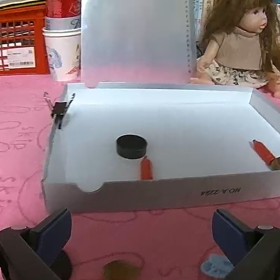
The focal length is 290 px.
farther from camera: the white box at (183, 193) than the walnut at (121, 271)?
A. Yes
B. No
A
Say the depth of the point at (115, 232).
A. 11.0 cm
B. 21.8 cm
B
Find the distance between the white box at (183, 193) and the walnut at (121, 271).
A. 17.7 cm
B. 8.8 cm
B
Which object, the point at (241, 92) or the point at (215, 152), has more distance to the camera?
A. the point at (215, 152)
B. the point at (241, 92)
B
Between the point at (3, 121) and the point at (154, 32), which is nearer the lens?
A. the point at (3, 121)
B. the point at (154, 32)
A
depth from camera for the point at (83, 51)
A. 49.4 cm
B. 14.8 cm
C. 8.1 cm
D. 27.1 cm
A
